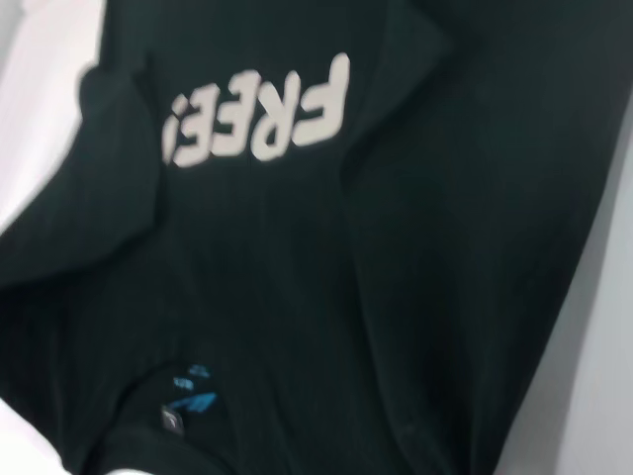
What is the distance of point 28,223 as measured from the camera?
57.3 cm

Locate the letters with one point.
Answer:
[272,103]

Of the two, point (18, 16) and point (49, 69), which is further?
point (18, 16)

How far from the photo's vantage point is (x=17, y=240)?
58.1 cm

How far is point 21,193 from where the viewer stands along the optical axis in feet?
2.03

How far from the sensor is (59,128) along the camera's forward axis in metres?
0.59

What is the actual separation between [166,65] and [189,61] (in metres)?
0.03

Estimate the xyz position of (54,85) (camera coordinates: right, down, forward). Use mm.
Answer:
(-283, -162, 639)

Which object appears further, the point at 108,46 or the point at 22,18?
the point at 22,18

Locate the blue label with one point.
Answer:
(190,405)

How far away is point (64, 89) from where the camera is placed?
0.61 meters

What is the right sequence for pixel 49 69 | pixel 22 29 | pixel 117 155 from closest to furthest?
pixel 117 155, pixel 49 69, pixel 22 29

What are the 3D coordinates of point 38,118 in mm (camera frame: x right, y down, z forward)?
(-304, -129, 645)

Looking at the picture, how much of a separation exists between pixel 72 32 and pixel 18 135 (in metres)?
0.13

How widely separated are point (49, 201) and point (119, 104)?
0.12m

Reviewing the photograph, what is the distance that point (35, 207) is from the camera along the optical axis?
573mm

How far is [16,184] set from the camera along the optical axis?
2.086 feet

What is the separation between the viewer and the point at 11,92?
0.74 meters

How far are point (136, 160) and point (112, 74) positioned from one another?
0.404ft
